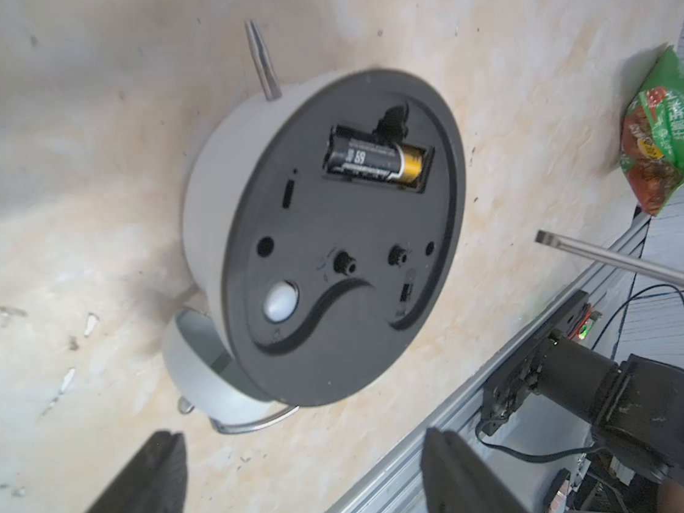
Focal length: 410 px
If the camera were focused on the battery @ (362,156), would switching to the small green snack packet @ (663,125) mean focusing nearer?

no

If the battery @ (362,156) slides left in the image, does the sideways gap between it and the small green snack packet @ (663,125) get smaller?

no

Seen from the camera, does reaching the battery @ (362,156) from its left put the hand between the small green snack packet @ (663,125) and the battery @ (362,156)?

no

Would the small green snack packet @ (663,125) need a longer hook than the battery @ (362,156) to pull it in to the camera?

yes

